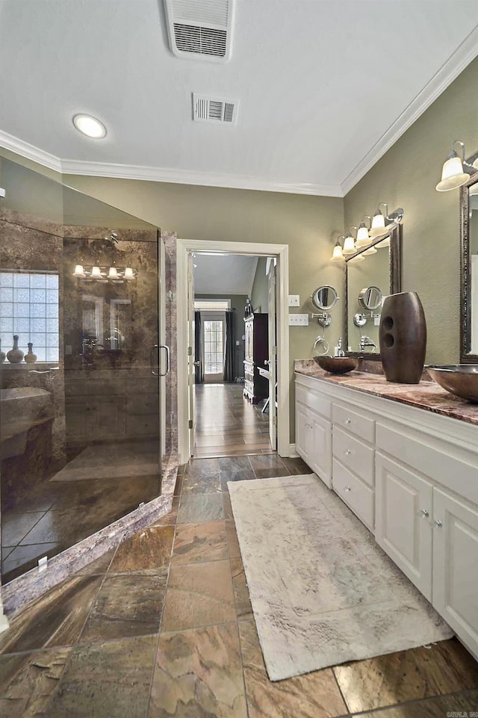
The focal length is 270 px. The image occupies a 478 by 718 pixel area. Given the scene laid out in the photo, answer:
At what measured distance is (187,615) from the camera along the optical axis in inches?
44.4

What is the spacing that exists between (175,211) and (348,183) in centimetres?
168

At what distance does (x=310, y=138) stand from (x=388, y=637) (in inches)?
116

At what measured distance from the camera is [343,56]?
1.50 meters

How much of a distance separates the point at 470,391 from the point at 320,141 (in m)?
2.15

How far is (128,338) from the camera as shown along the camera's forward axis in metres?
2.43

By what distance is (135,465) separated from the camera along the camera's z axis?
84.8 inches

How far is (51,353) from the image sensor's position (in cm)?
205

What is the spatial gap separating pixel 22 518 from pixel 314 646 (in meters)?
1.50

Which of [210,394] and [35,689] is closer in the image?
[35,689]

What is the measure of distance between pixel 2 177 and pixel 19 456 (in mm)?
1434

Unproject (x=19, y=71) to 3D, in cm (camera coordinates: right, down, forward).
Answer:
(-127, -167, 158)

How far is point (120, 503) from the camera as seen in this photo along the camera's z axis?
1.76 metres

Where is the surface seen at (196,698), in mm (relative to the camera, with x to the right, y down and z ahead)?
(-133, 1068, 856)

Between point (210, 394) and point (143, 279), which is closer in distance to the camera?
point (143, 279)

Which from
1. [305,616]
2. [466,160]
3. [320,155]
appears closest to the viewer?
[305,616]

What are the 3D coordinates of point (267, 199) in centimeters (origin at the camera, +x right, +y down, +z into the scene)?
(28, -157, 269)

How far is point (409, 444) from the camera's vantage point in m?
1.19

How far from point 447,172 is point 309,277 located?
139cm

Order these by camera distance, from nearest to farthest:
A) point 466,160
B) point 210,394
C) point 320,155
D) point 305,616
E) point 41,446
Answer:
point 305,616
point 466,160
point 41,446
point 320,155
point 210,394

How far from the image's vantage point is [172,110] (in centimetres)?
184

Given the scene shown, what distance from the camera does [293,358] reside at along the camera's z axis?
2.76 m

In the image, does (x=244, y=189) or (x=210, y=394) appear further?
(x=210, y=394)
